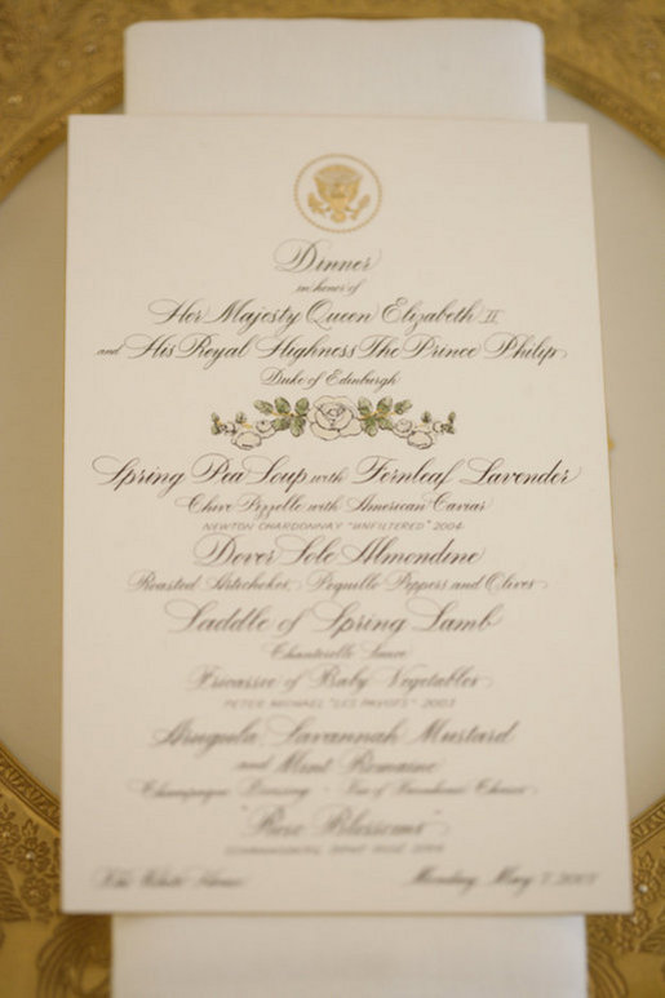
In real life, the menu card seen at 335,518 is about 190 millimetres long.
The true width of the menu card seen at 335,518 is 130 millimetres.
The image puts the menu card seen at 335,518 at a depth of 267 millimetres.
